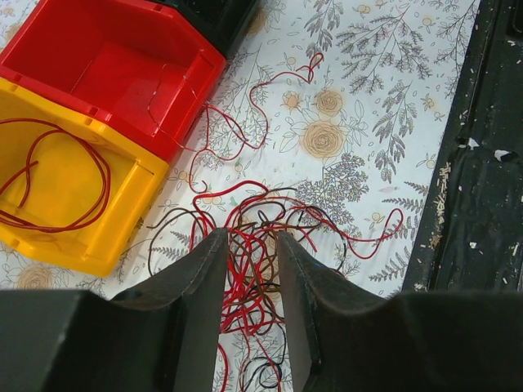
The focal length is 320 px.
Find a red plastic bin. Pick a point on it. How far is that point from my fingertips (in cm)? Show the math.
Where the fingertips would meet: pixel (252, 237), depth ≈ 14.9 cm
Red plastic bin: pixel (126, 63), depth ≈ 37.0 cm
Ahead = object depth − fingertip depth = 37.0 − 14.9 = 22.1 cm
Right of the fingertips ≈ -14.9 cm
Down from the fingertips ≈ -17.6 cm
Total distance = √(ahead² + right² + down²) = √(22.1² + (-14.9)² + (-17.6)²) = 31.9 cm
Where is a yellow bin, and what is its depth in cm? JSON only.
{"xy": [66, 179], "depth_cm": 34.4}
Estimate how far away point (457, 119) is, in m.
0.309
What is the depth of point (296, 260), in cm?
10.3
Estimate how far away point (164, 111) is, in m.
0.301
